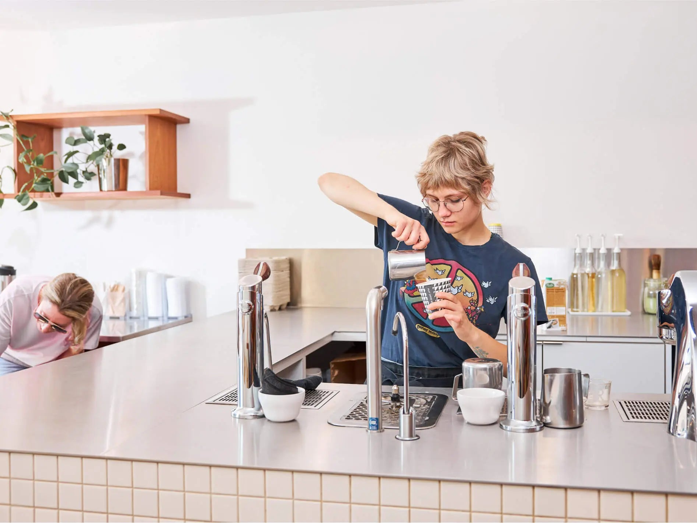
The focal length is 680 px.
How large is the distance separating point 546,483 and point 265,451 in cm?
43

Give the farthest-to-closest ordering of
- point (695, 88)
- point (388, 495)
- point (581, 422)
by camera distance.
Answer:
point (695, 88), point (581, 422), point (388, 495)

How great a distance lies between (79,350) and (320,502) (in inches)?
72.3

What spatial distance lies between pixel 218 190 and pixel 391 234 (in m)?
1.88

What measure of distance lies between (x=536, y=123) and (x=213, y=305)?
181 centimetres

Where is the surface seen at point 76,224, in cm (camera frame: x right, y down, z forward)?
(-142, -20, 357)

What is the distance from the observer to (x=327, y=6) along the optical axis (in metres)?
3.23

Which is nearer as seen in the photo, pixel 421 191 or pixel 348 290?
pixel 421 191

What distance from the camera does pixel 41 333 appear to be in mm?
2619

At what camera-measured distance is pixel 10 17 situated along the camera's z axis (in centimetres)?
336

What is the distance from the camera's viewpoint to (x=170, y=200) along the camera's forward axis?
347 centimetres

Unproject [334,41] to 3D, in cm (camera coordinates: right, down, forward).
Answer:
(-7, -106, 328)

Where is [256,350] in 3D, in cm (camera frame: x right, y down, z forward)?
(-17, 17, 127)

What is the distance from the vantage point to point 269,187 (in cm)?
337

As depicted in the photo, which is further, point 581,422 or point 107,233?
point 107,233

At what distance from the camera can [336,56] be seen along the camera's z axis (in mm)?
3281

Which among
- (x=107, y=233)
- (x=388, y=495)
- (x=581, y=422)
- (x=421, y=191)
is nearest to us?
(x=388, y=495)

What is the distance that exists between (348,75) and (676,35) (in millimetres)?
1479

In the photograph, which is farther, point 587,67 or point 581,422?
point 587,67

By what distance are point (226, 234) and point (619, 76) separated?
6.56 feet

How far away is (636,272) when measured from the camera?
9.91ft

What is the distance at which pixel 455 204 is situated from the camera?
1648 mm

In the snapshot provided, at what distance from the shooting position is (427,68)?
318cm
